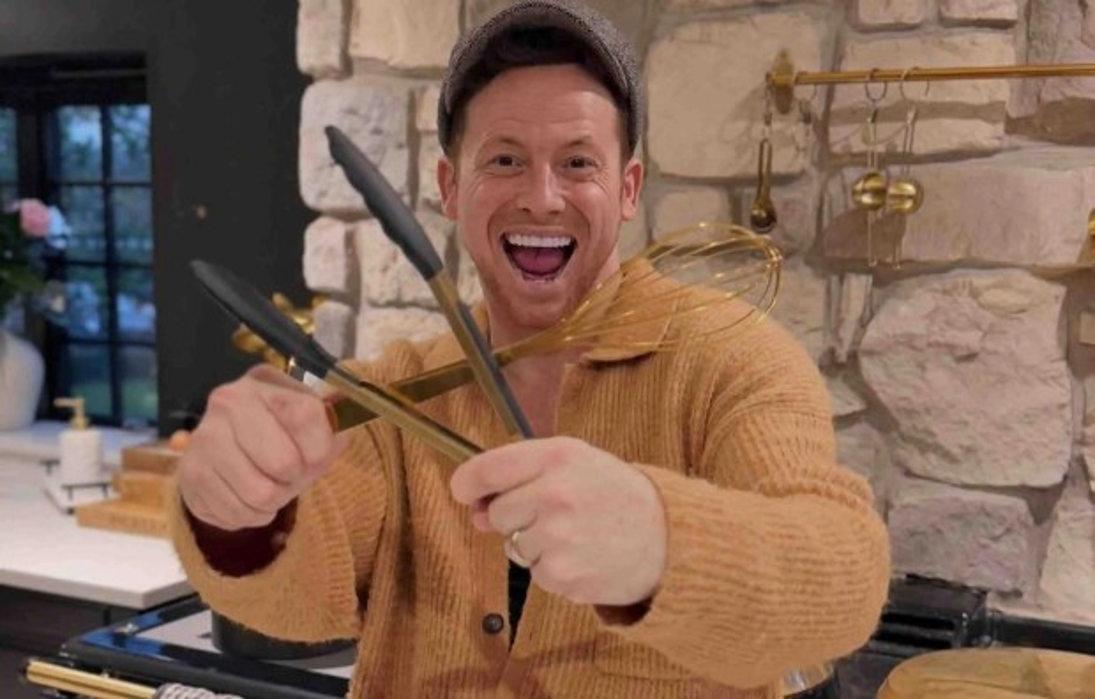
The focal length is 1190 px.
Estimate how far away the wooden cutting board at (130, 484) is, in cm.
197.1
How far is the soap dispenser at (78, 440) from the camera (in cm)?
213.5
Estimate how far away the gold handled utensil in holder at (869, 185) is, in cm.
139.3
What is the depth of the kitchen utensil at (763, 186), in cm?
143.3
